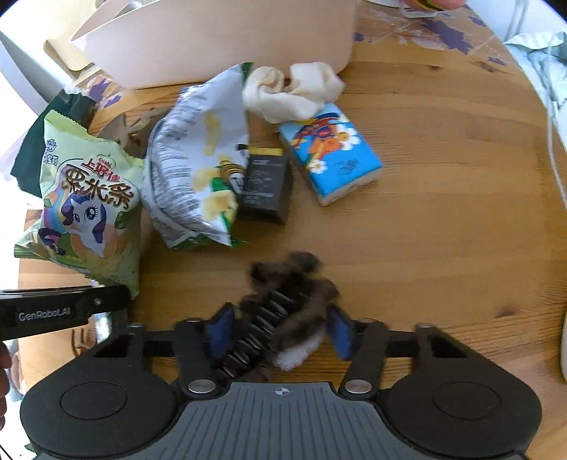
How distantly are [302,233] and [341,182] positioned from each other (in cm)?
4.7

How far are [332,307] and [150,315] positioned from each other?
16.7cm

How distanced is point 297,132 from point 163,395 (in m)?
0.170

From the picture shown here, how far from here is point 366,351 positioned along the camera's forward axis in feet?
0.223

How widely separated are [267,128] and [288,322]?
6.19 inches

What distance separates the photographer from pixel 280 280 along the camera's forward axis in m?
0.122

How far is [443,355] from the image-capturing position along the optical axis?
0.203 ft

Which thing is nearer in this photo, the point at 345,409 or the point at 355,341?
the point at 345,409

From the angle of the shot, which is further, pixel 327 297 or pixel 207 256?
pixel 207 256

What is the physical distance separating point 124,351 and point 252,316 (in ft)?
0.228

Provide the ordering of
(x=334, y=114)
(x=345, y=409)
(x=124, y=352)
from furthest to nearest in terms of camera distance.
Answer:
1. (x=334, y=114)
2. (x=124, y=352)
3. (x=345, y=409)

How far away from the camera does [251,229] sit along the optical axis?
0.164m

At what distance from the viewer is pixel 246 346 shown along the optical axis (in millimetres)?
104

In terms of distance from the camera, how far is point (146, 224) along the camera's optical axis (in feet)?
0.624

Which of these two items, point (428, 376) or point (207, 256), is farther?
point (207, 256)

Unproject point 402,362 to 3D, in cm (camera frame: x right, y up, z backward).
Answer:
(9.0, -9.5, -12.5)

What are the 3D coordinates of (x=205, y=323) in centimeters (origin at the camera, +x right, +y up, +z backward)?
(-3.5, -4.1, -9.1)

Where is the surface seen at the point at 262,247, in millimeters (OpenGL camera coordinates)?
(-14, -8, -160)

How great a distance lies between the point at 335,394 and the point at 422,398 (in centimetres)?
2.7

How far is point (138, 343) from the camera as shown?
67 mm

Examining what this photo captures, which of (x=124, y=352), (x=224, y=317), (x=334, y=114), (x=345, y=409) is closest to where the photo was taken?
(x=345, y=409)

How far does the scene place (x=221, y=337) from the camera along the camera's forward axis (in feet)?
0.302

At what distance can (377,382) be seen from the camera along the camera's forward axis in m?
0.052
